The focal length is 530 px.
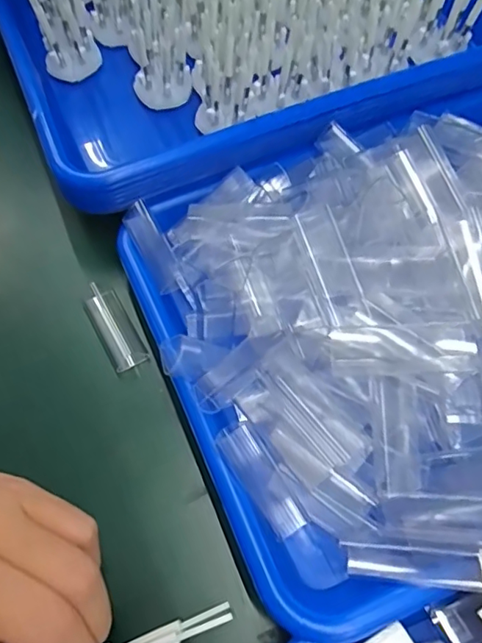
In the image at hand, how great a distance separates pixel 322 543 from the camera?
0.849 feet

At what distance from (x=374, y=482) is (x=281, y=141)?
8.19 inches

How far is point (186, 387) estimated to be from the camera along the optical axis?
26.2 centimetres

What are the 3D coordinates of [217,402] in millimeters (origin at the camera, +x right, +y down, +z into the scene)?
(-14, 40, 266)

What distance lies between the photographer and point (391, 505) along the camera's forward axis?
250 mm

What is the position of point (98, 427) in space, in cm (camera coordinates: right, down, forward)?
(-24.7, 17.9, 88.6)

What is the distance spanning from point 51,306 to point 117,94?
1.894 ft

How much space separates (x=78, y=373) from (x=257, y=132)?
0.67 m

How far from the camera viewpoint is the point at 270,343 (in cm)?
26.7

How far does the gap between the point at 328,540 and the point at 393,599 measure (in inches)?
1.47

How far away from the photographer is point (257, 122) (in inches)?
12.84

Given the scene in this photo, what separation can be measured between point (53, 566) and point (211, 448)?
0.10 metres

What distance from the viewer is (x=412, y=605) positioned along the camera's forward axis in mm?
230

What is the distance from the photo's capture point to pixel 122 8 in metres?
0.38

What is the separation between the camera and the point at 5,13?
375 mm

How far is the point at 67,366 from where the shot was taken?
2.943 feet

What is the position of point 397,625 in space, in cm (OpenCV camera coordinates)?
(6.2, 12.4, 22.8)
